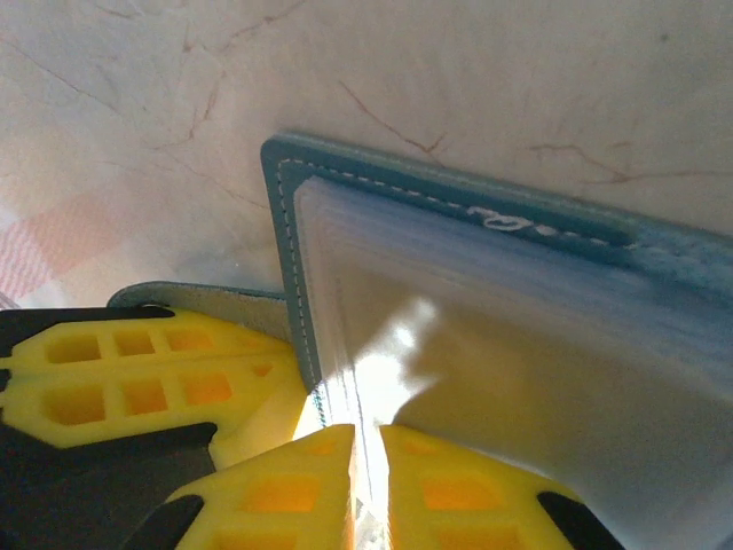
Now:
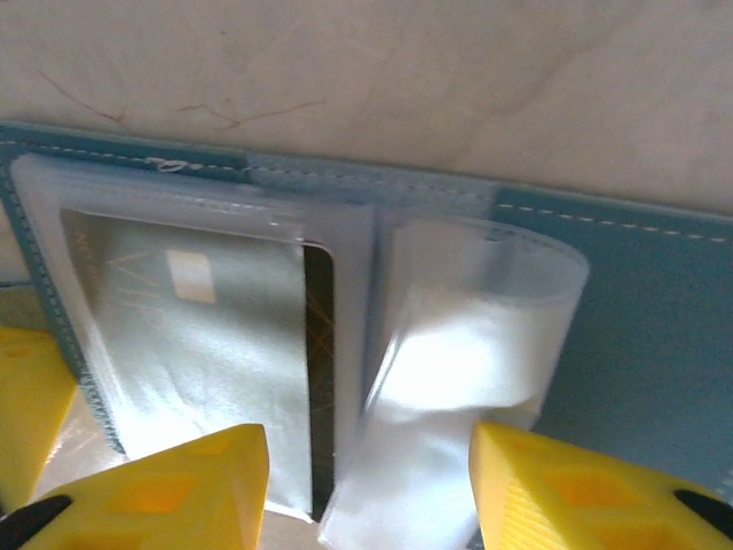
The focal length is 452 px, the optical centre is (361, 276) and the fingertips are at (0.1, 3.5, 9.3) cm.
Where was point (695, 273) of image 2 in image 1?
out of view
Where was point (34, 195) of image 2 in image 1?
[312, 226]
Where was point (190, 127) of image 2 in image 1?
[540, 173]
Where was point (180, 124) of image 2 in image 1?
[524, 166]
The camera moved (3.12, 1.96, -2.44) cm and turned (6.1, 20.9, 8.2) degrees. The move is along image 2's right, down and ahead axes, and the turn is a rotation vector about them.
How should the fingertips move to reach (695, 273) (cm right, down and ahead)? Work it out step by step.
In image 1: out of view, so can't triangulate
Estimated depth ≈ 7.3 cm
Right of the camera = (x - centre x) × depth / focal length = (695 - 361) × 7.3 / 452 = 5.4 cm
Down from the camera = (y - centre y) × depth / focal length = (273 - 276) × 7.3 / 452 = 0.0 cm
From the fingertips = (right, down, depth) - fingertips = (5.4, 0.0, 7.3) - (0.1, 3.5, 9.3) = (5.3, -3.5, -2.0) cm
If I closed now, would that point be between the fingertips? no
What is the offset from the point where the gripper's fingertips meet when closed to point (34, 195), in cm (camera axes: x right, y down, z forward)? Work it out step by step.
In image 1: (312, 226)
Lens distortion: small
Without the rotation = (312, 226) rotated by (-6.1, -20.9, -8.2) degrees = (127, 293)
Disparity in y = 293 - 195 = 98 px
Pixels from centre = 293 - 276 = 17 px
Depth = (focal length × move down - pixels from centre × move ahead) / disparity = (452 × 1.96 - 17 × (-2.44)) / 98 = (885.92 - (-41.48)) / 98 = 927.4 / 98 = 9.5 cm
Right of the camera = (x - centre x) × depth / focal length = (34 - 361) × 9.5 / 452 = -6.9 cm
Down from the camera = (y - centre y) × depth / focal length = (195 - 276) × 9.5 / 452 = -1.7 cm
From the fingertips = (right, down, depth) - fingertips = (-6.9, -1.7, 9.5) - (0.1, 3.5, 9.3) = (-7.0, -5.2, 0.2) cm
If I closed now, would that point be between the fingertips? no
